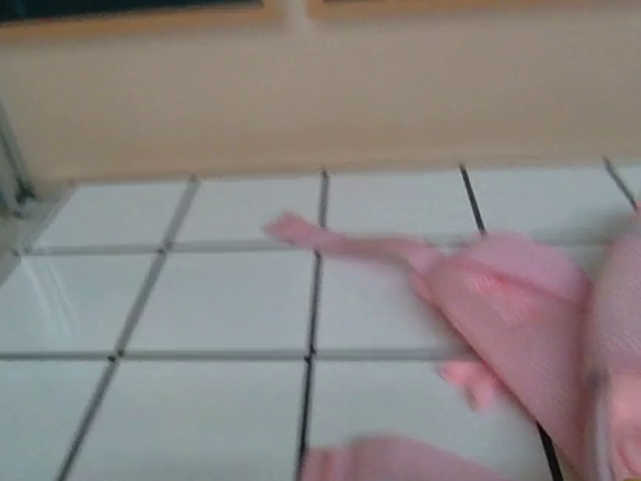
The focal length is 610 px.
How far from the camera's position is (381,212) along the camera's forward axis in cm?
40.7

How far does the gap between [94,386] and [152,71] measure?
0.882 feet

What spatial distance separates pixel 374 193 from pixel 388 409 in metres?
0.199

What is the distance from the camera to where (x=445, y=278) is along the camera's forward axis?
0.295 meters

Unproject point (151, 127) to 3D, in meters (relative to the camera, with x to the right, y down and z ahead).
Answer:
(-0.135, -0.089, 0.486)

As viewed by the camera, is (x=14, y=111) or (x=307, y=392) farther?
(x=14, y=111)

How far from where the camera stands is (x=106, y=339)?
0.314 m

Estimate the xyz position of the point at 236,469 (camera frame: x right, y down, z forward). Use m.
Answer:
(-0.034, 0.093, 0.239)

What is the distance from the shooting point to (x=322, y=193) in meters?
0.435

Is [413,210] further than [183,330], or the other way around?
[413,210]

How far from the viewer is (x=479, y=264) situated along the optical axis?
294mm

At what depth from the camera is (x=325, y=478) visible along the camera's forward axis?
233mm

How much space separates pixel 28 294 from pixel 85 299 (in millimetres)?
39

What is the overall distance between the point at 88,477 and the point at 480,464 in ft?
0.523

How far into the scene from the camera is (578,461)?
225 millimetres

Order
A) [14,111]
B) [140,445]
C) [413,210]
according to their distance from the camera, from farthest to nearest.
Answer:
1. [14,111]
2. [413,210]
3. [140,445]

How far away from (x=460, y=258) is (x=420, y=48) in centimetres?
20.9

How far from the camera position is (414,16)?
439 mm

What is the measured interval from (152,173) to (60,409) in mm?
249

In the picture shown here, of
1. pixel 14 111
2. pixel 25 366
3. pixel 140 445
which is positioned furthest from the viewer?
pixel 14 111

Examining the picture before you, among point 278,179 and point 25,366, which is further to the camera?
point 278,179

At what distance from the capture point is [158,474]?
0.239 metres

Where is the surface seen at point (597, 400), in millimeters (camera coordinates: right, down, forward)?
(99, 57, 215)
